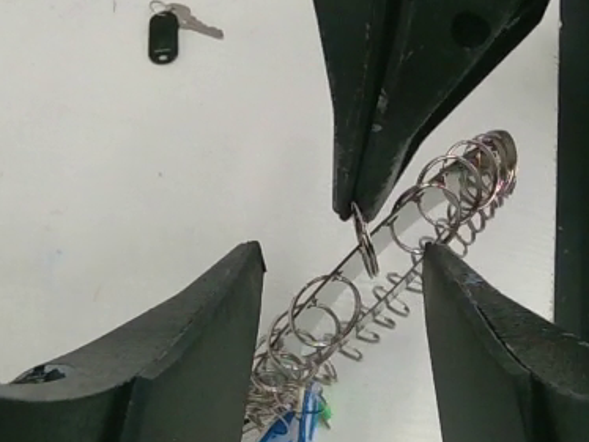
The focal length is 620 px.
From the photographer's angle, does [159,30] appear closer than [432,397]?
No

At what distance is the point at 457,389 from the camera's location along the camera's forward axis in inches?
4.01

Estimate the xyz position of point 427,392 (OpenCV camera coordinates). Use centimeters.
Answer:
(7.5, 9.5, 34.5)

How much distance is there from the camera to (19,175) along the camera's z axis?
41.0cm

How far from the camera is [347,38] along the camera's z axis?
13.1 centimetres

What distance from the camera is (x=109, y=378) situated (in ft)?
0.245

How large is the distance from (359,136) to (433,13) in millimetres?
43

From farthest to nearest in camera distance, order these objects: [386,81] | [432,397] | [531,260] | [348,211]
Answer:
[531,260] > [432,397] > [348,211] > [386,81]

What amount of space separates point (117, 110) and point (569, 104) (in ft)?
1.074

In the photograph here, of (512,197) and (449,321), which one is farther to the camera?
(512,197)

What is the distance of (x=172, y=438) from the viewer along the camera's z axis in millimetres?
79

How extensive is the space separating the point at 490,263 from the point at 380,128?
0.855 feet

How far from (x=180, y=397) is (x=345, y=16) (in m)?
0.083

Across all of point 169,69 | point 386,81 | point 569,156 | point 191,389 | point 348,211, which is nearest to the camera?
point 191,389

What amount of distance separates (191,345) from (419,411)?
27.9 centimetres

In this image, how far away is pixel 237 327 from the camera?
0.120 m

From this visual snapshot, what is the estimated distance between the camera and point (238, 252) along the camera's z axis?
13.8cm

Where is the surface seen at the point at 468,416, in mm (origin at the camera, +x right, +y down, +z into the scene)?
(26, 29, 93)

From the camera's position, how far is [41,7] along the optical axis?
0.479m

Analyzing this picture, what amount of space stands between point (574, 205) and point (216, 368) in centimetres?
36.5

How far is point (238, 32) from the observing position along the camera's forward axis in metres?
0.466

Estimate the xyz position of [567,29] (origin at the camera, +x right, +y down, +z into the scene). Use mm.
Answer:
(221, -156, 475)

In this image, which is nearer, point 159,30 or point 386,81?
point 386,81
